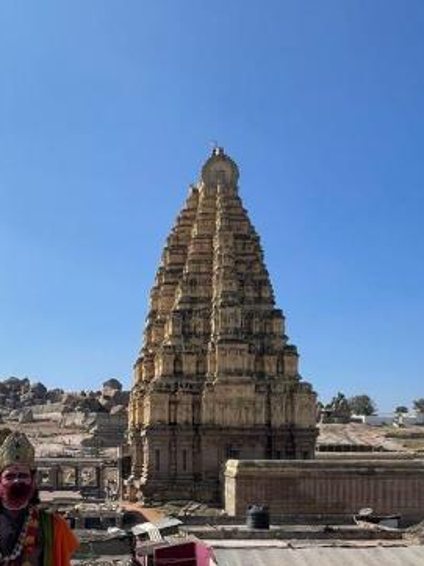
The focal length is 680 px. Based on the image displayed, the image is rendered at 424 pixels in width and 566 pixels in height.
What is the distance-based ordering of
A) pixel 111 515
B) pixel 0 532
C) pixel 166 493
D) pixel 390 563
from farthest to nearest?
pixel 166 493
pixel 111 515
pixel 390 563
pixel 0 532

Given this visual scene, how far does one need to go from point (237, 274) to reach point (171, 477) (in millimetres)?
11811

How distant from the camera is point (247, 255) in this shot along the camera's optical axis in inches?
1598

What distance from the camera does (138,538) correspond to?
22.2 meters

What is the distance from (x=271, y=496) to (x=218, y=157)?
22012 mm

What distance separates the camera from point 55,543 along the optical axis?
3.05 meters

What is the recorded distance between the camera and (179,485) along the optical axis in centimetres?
3507

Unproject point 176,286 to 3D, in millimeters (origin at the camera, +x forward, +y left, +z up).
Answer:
(42178, 2224, -382)

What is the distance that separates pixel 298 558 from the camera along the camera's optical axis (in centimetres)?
1343

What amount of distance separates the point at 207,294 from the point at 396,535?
2111 cm

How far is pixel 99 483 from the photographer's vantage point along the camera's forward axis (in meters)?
41.9

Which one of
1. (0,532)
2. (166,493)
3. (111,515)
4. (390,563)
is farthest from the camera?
(166,493)

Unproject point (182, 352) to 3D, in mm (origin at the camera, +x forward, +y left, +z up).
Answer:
(37732, 1623, -3828)

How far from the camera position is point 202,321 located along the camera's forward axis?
130ft

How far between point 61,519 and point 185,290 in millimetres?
36876

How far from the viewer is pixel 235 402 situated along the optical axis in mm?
36210

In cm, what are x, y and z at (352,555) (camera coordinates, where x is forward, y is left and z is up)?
(1389, -294, -560)

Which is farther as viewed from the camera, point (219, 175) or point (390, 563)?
point (219, 175)

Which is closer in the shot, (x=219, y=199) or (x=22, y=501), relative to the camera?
(x=22, y=501)

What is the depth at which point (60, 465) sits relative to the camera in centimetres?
4200

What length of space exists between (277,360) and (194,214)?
34.7ft

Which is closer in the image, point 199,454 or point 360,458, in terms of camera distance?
point 360,458

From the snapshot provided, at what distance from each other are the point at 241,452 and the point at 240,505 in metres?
7.55
